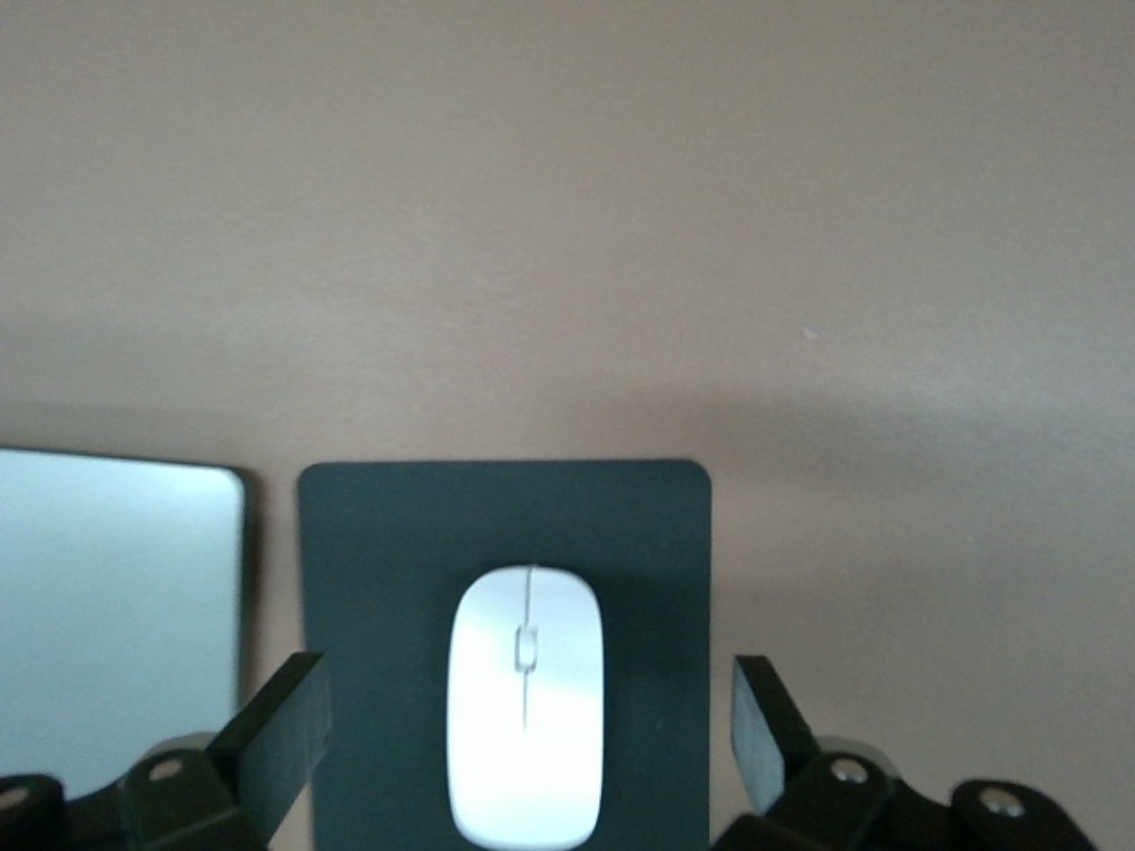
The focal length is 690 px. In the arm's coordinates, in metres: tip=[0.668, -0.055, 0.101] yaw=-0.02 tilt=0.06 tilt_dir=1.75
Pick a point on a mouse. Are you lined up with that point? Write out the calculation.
Mouse: at (525, 639)
Going straight down, the gripper lands at: (549, 589)
Offset right in the picture ≈ -0.010 m
Offset up in the picture ≈ -0.018 m
Picture right, in the arm's axes = (cos(yaw), sin(yaw)) = (cos(-0.02), sin(-0.02)) = (1.000, -0.020)
Picture up, in the arm's axes = (-sin(yaw), cos(yaw)) = (0.020, 1.000)
Move = offset right × picture right + offset up × picture up = -0.010 × (1.000, -0.020) + (-0.018) × (0.020, 1.000) = (-0.010, -0.018) m
Goal = tip + move = (0.668, -0.055) + (-0.010, -0.018) = (0.658, -0.073) m
Length of the move = √((-0.010)² + (-0.018)²) = 0.021 m
Lined up (within 0.02 m)? 0.021 ≥ 0.02, so no
